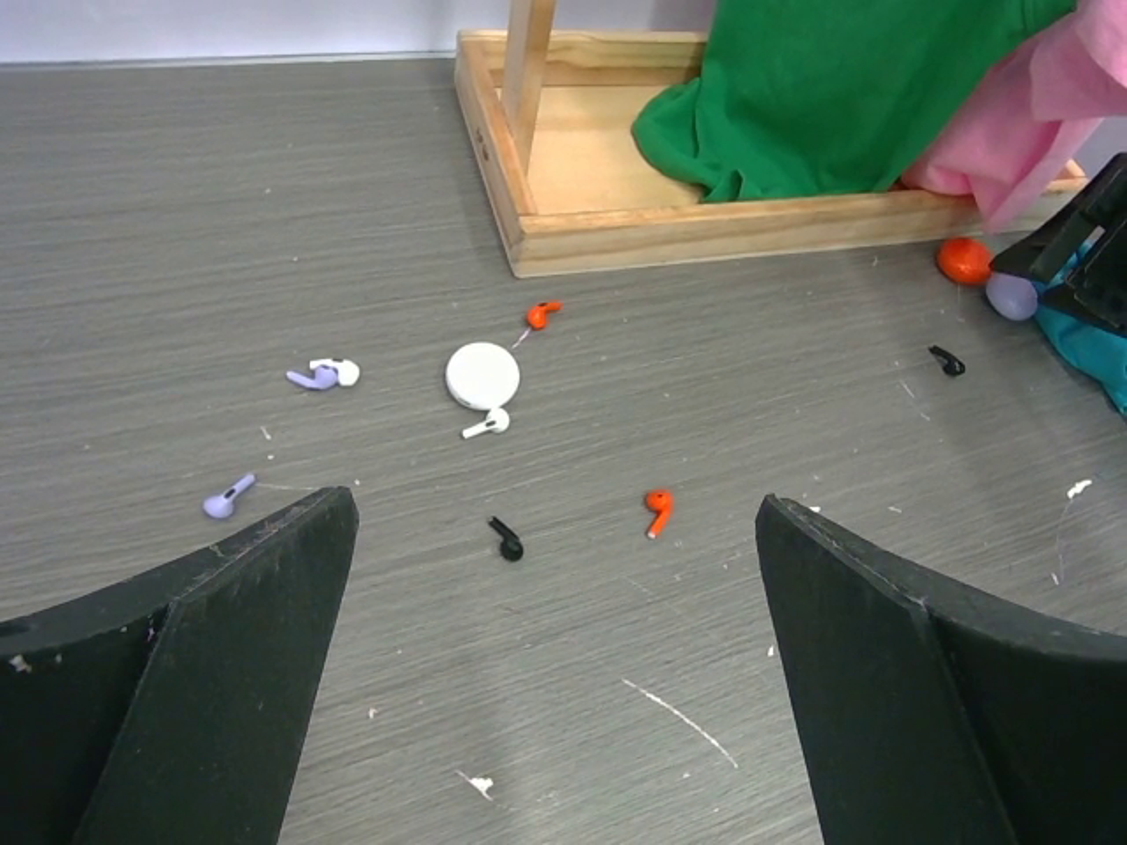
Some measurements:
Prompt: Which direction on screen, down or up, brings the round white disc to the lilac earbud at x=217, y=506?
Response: Down

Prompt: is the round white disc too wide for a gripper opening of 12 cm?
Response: No

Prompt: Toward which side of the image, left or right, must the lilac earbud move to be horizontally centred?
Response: Right

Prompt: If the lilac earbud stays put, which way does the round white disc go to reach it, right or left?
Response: Left

